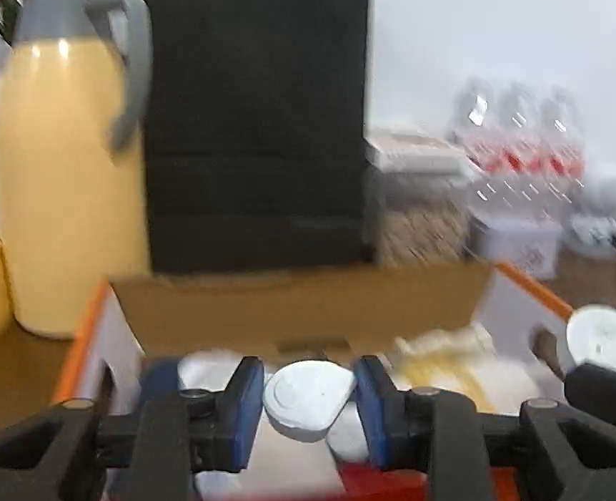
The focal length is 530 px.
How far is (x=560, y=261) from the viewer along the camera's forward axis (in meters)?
0.650

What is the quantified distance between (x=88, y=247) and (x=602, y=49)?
0.708 m

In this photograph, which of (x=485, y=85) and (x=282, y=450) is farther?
(x=485, y=85)

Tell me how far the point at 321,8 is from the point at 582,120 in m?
0.424

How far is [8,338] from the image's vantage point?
0.421 m

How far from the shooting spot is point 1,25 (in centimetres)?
45.9

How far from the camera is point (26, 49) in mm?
371

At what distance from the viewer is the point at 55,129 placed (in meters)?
0.379

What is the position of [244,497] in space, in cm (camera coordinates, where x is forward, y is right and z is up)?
(19.0, -2.5, -9.6)

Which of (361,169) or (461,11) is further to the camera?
(461,11)

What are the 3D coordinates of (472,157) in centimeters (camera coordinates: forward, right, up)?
(63.2, 20.4, 11.5)

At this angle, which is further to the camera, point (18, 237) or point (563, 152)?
point (563, 152)

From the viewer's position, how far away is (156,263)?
57.3 cm

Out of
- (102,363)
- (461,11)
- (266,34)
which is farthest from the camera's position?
(461,11)

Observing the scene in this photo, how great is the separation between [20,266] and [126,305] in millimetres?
115

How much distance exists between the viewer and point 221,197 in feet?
1.833

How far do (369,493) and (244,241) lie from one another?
40.0 cm

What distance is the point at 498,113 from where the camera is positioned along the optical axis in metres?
0.652

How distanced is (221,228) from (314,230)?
0.330ft

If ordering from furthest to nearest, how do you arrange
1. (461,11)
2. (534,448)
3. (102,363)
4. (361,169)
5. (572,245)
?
(572,245) > (461,11) > (361,169) > (102,363) > (534,448)

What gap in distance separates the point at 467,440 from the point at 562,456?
0.053 ft

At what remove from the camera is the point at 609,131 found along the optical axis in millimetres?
688

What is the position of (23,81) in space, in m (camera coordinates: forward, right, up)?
(0.371, -0.229, 0.134)
